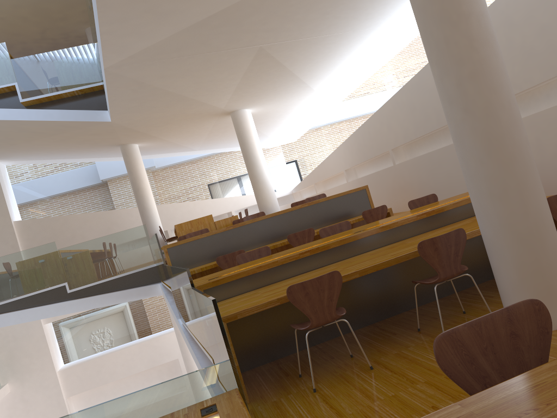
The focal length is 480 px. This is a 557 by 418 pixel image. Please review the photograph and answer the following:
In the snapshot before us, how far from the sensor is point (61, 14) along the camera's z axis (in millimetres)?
10844

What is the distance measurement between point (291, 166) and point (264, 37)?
8.04m

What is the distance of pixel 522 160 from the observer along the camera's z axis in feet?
9.60

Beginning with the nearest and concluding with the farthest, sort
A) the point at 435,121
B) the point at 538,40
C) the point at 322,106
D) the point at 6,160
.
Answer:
the point at 538,40
the point at 435,121
the point at 322,106
the point at 6,160

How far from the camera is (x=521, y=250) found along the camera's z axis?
2.93 m

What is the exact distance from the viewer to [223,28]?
18.6ft

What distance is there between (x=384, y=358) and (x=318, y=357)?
2.05ft

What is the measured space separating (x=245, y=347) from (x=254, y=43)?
4071 mm

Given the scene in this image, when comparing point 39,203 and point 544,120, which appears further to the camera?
point 39,203

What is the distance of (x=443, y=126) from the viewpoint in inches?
254

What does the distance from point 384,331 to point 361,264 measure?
2.12 feet

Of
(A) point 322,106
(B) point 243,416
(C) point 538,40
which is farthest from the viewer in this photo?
(A) point 322,106

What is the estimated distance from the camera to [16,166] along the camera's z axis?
1305 cm

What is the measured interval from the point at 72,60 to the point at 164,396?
8022 mm

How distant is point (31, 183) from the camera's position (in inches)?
515

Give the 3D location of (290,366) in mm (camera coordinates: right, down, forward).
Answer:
(90, 1217, 3727)

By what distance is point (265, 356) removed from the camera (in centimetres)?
399

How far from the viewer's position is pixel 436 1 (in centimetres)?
298

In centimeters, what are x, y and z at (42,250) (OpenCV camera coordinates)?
(-425, 75, 868)

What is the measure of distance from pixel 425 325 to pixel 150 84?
17.3 ft

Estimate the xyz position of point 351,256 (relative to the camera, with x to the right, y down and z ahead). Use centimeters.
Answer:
(65, 42, 427)

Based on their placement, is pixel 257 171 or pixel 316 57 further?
pixel 257 171

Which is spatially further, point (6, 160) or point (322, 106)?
point (6, 160)
